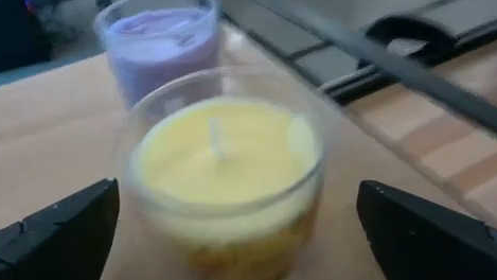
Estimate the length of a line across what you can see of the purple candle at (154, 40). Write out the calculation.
Physical span ≈ 4.9 cm
Endpoints: (109, 61), (218, 11)
Span in the image = sqrt((218 - 109)^2 + (61 - 11)^2) = 120 px
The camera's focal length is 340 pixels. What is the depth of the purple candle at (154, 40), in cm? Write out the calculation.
Depth = focal length * physical span / span in the image = 340 * 4.9 / 120 = 13.9 cm
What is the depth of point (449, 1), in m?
2.302
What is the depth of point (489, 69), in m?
0.397
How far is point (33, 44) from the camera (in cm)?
241.0
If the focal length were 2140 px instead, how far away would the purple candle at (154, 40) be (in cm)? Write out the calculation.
Depth = focal length * physical span / span in the image = 2140 * 4.9 / 120 = 87.4 cm
